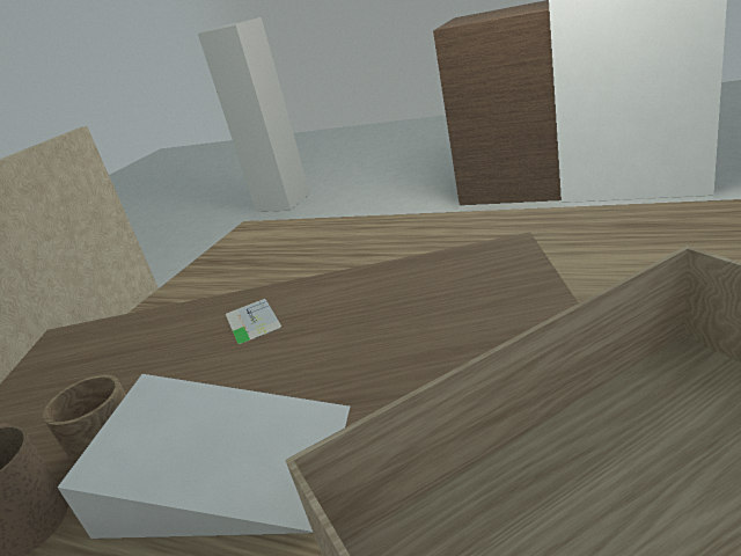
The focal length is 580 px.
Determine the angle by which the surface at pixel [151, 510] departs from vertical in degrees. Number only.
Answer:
0
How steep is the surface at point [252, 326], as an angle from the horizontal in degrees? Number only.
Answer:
0
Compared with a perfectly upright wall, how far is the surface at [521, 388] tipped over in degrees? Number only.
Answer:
0
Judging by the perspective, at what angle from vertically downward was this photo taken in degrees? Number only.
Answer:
63
